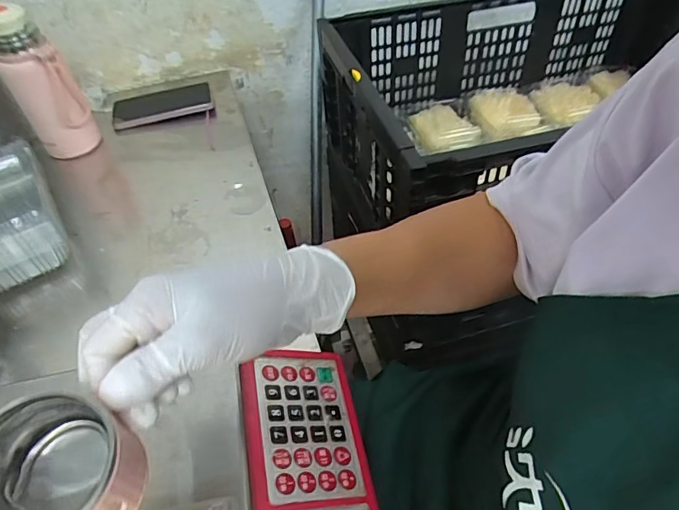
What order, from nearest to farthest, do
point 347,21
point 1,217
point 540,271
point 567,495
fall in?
point 567,495 → point 540,271 → point 1,217 → point 347,21

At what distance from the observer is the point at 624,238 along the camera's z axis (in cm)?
24.0

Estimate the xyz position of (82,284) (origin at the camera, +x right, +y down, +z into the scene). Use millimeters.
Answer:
(-321, 37, 606)

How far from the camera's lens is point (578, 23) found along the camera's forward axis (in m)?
0.77

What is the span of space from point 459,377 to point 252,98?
25.57 inches

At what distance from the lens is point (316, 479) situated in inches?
14.28

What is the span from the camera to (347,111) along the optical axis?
26.95 inches

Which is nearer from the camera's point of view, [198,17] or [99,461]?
[99,461]

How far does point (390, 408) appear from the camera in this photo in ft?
1.65

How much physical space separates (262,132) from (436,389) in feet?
2.16

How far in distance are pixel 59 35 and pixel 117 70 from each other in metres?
0.09

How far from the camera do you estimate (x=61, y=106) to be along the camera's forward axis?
66.8 centimetres

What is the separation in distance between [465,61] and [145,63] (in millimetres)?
530

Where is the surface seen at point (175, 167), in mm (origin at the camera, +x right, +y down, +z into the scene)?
(-240, -128, 708)

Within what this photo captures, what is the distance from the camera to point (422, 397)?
1.641 ft

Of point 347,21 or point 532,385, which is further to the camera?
point 347,21

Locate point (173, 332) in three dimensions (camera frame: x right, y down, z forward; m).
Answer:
(-0.083, 0.039, 0.244)

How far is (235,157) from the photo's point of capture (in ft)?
2.33

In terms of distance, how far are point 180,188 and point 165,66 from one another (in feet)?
0.94

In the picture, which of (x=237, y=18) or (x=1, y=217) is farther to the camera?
(x=237, y=18)

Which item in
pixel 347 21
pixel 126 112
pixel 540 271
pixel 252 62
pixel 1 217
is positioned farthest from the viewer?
pixel 252 62

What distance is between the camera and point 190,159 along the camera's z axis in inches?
28.33

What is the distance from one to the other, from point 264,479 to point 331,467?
0.06m
